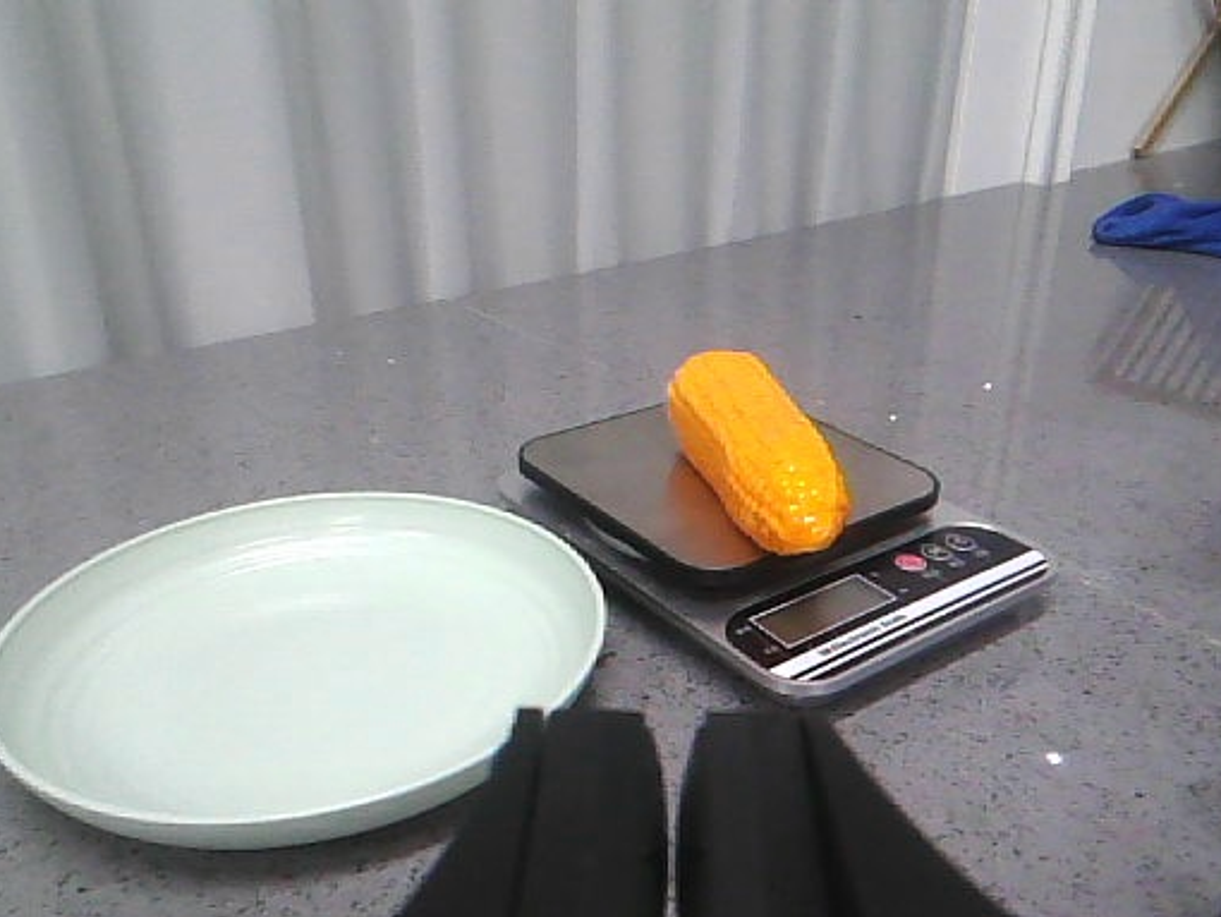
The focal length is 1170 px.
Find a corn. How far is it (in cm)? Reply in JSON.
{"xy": [774, 472], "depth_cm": 42.0}
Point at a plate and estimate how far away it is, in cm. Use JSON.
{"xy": [305, 669], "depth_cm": 41.3}
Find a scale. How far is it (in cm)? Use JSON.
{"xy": [810, 628], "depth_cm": 40.9}
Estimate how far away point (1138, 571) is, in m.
0.48
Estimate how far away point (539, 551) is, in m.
0.45
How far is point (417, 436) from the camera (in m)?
0.61
